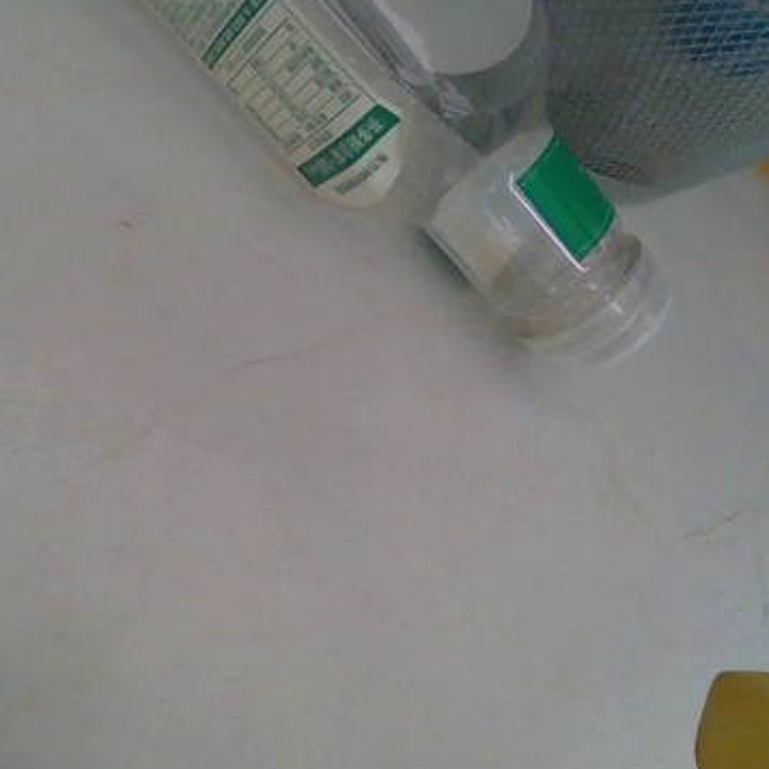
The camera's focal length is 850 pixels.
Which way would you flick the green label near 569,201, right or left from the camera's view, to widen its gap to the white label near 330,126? Right
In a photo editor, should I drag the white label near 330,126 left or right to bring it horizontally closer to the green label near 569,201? Right
